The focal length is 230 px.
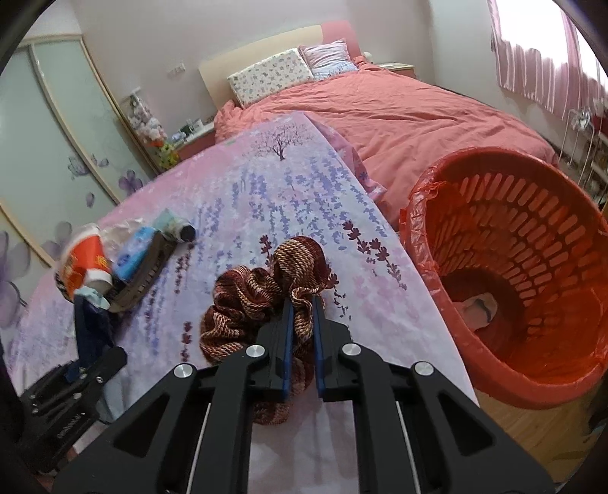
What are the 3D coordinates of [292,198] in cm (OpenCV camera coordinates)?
(-1.1, -4.7, 21.9)

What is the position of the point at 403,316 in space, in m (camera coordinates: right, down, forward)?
(0.057, 0.039, 0.122)

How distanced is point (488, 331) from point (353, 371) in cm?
39.0

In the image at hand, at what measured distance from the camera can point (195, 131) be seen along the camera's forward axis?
5.808 feet

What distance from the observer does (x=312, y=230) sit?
185mm

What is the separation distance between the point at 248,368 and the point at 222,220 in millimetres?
189

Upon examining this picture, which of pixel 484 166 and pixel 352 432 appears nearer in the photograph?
pixel 352 432

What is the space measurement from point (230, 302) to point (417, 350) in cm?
10.4

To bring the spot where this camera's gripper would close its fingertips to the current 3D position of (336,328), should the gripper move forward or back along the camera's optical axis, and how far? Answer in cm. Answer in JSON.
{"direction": "back", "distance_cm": 3.9}

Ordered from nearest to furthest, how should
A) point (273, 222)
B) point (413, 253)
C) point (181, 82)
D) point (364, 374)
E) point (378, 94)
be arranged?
point (364, 374) → point (413, 253) → point (273, 222) → point (378, 94) → point (181, 82)

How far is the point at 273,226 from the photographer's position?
0.201 m

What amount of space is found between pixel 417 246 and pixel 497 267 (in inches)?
11.25

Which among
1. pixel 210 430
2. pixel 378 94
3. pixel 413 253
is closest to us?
pixel 210 430

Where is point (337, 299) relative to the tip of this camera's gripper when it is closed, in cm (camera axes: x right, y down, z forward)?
(2.0, -0.4, 1.3)

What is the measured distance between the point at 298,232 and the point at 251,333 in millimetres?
95

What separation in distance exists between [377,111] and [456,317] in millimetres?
1089

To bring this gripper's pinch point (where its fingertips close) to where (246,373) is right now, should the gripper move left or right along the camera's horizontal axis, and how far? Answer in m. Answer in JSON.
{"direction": "left", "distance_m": 0.019}

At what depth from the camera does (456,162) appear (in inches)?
8.07

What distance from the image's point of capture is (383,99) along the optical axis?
39.86 inches

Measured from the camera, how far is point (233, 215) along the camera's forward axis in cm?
23.0

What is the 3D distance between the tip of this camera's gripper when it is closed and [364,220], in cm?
8.7

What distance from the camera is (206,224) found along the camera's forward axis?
23.7cm

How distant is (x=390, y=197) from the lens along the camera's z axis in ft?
1.745

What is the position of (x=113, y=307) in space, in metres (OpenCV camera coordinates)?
(-0.191, 0.059, 0.172)

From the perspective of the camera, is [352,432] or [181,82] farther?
[181,82]

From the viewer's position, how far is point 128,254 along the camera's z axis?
0.218 metres
